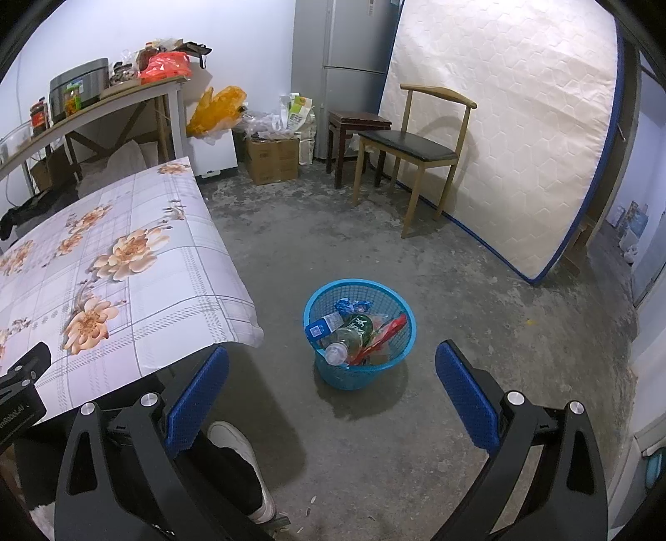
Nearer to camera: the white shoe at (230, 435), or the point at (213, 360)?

point at (213, 360)

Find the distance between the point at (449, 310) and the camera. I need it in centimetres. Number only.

86.8

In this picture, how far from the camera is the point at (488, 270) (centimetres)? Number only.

105.7

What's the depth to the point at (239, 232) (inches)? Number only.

44.1

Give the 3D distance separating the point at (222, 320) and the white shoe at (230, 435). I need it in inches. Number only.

17.2

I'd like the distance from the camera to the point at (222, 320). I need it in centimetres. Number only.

22.6

